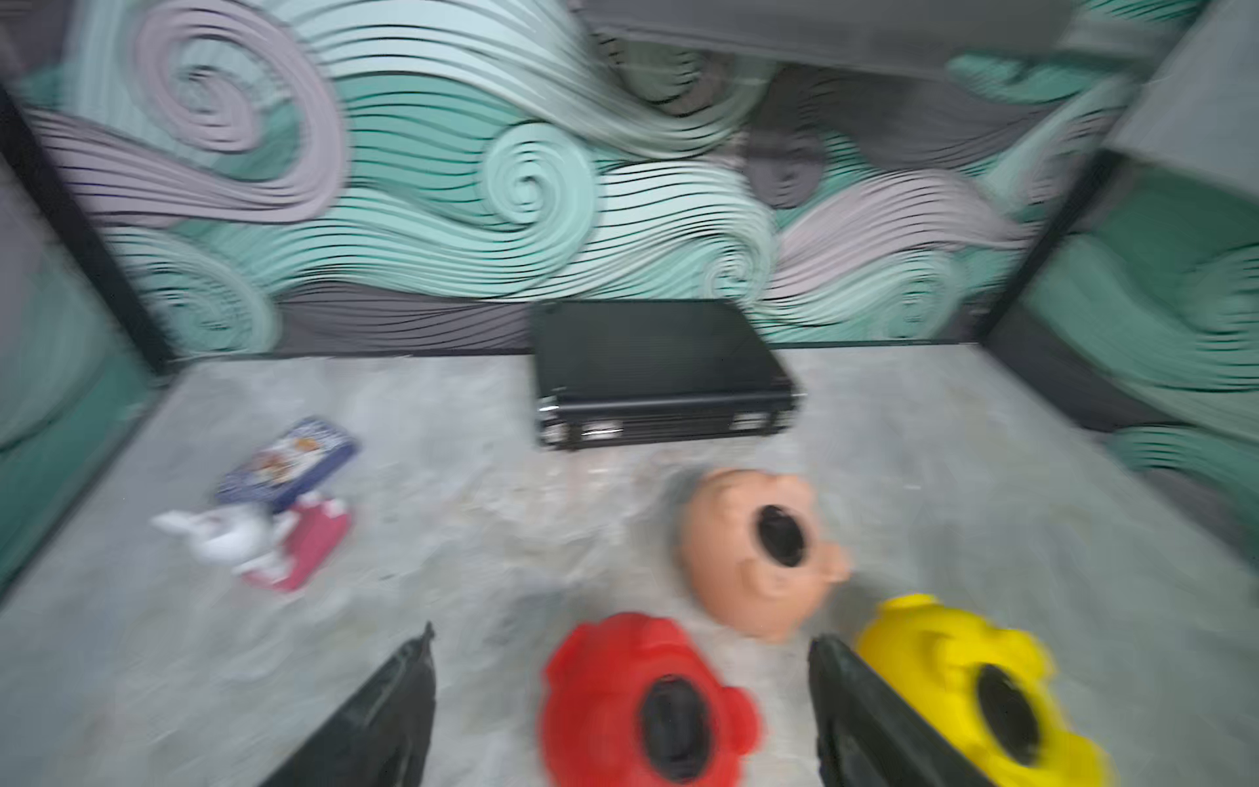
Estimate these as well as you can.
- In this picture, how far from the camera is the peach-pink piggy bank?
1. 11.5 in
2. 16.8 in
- 1. 11.5 in
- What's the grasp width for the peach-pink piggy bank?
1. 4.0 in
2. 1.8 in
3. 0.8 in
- 1. 4.0 in
